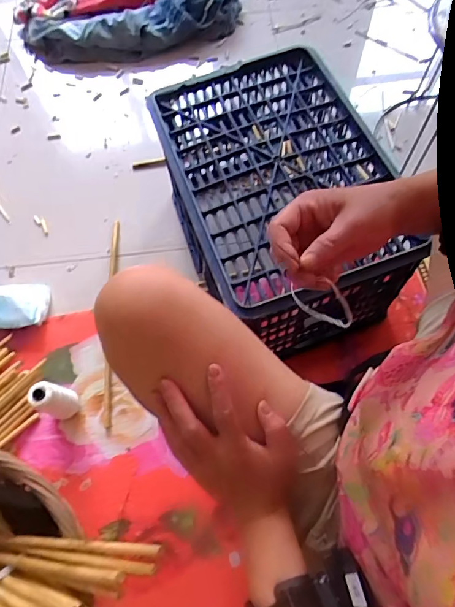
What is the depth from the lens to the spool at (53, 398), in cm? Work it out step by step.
Edges: (28, 391), (79, 410)
True size across the line of sight ≈ 10.0 cm
Size in the image = √((79 − 28)² + (410 − 391)²) = 54 px
Focal length ≈ 410 px
Depth = focal length × true size / size in the image = 410 × 10.0 / 54 = 75.9 cm
